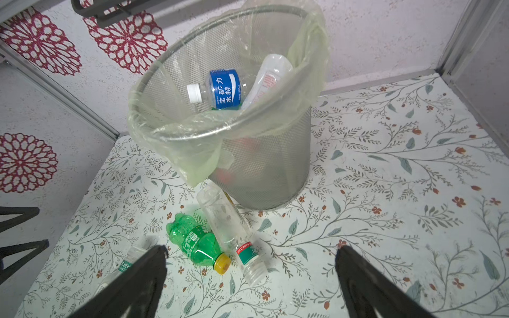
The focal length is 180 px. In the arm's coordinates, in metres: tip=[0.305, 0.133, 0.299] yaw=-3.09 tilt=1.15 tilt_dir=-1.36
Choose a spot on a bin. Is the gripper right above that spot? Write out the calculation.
Bin: pixel (275, 164)
Spot straight below the gripper: (306, 285)
Error right in the image ≈ -0.002 m
Error up in the image ≈ 0.129 m
Image right, in the arm's axes = (cos(yaw), sin(yaw)) = (cos(-3.09), sin(-3.09)) = (-0.999, -0.052)
Image up, in the arm's axes = (-sin(yaw), cos(yaw)) = (0.052, -0.999)
Move = error right · image right + error up · image up = -0.002 · (-0.999, -0.052) + 0.129 · (0.052, -0.999) = (0.009, -0.129) m
Target = tip + move = (0.305, 0.133) + (0.009, -0.129) = (0.314, 0.004) m
Distance to move = √(0.009² + (-0.129)²) = 0.129 m
Lined up (within 0.02 m)? 0.129 ≥ 0.02, so no
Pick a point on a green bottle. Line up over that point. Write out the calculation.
Green bottle: pixel (197, 245)
Spot straight below the gripper: (306, 285)
Error right in the image ≈ -0.189 m
Error up in the image ≈ 0.063 m
Image right, in the arm's axes = (cos(yaw), sin(yaw)) = (cos(-3.09), sin(-3.09)) = (-0.999, -0.052)
Image up, in the arm's axes = (-sin(yaw), cos(yaw)) = (0.052, -0.999)
Move = error right · image right + error up · image up = -0.189 · (-0.999, -0.052) + 0.063 · (0.052, -0.999) = (0.192, -0.053) m
Target = tip + move = (0.305, 0.133) + (0.192, -0.053) = (0.497, 0.080) m
Distance to move = √(0.192² + (-0.053)²) = 0.199 m
Lined up before the move (within 0.02 m)? 0.199 ≥ 0.02, so no
